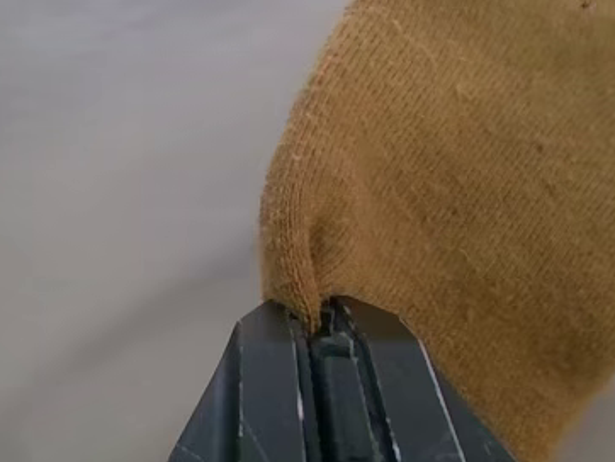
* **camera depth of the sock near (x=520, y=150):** 11.7 cm
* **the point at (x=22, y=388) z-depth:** 14.1 cm
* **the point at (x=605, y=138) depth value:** 11.9 cm
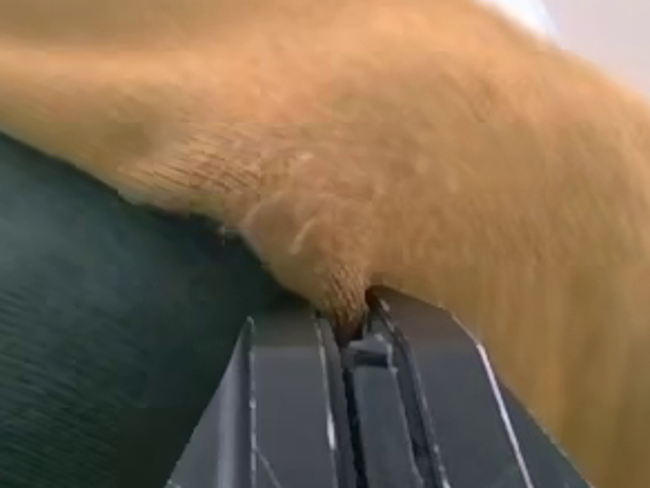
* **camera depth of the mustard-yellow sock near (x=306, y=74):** 11.1 cm
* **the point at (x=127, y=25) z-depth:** 12.8 cm
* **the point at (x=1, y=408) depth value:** 9.1 cm
